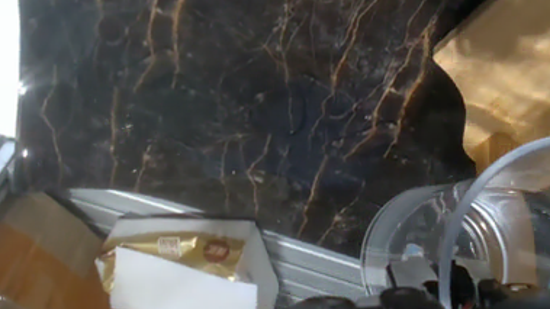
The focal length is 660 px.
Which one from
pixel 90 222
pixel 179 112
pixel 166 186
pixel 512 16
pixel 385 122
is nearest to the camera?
pixel 512 16

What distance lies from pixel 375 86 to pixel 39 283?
294 mm

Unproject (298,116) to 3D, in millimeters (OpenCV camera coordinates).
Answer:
(15, -25, 426)

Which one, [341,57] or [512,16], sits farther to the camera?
[341,57]

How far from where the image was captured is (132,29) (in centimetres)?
40.6

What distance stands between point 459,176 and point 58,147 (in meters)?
0.288

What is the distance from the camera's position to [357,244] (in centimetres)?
50.7

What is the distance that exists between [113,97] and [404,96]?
0.195 metres

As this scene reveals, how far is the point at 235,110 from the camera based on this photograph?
1.427ft

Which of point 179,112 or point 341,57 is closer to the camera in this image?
point 341,57

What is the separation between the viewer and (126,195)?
524mm

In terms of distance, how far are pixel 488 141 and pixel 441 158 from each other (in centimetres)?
4.0

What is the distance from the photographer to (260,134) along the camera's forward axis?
0.446 meters

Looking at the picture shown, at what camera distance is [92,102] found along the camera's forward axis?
45.8cm

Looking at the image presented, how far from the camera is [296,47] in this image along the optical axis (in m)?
0.387

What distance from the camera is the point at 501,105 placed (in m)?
0.372

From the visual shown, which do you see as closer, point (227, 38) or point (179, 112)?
point (227, 38)

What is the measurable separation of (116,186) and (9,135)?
84 mm

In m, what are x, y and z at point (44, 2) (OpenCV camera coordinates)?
(-0.139, -0.092, 0.406)

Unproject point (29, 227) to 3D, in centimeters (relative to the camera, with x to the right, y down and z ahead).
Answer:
(-18.2, 5.4, 51.0)

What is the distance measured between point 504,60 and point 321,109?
0.119 meters

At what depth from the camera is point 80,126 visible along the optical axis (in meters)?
0.478

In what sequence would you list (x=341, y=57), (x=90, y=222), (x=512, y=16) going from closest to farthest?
(x=512, y=16), (x=341, y=57), (x=90, y=222)
